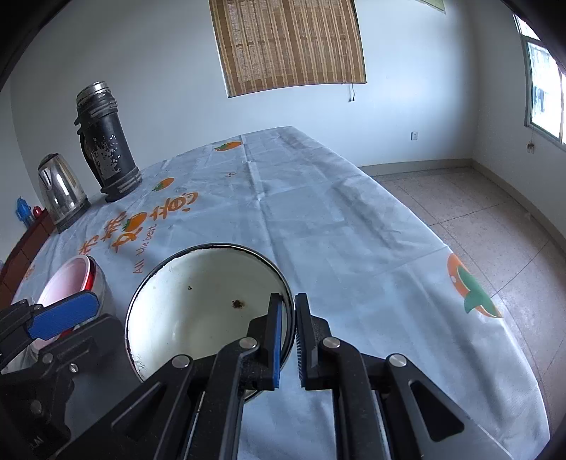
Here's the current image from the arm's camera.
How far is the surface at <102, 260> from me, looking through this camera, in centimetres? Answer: 24.5 cm
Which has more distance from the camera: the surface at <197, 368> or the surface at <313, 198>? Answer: the surface at <313, 198>
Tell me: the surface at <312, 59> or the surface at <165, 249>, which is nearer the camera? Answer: the surface at <165, 249>
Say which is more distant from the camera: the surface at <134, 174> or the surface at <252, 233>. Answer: the surface at <134, 174>
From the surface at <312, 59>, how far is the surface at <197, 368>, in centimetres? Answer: 194.4 cm
